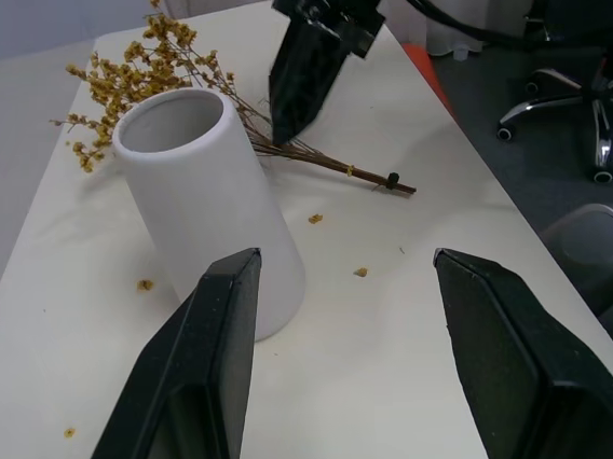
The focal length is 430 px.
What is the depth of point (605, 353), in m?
0.213
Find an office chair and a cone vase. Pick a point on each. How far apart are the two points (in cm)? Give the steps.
Office chair: at (601, 134), depth ≈ 127.1 cm
Cone vase: at (203, 188), depth ≈ 17.6 cm
Gap in the image plane ≈ 97.7 cm
Depth gap = 127.1 - 17.6 = 109.5 cm
Straight-line distance = √(gap in the image plane² + depth gap²) = √(97.7² + 109.5²) = 146.7 cm
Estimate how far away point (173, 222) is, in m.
0.183
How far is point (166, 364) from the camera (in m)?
0.063
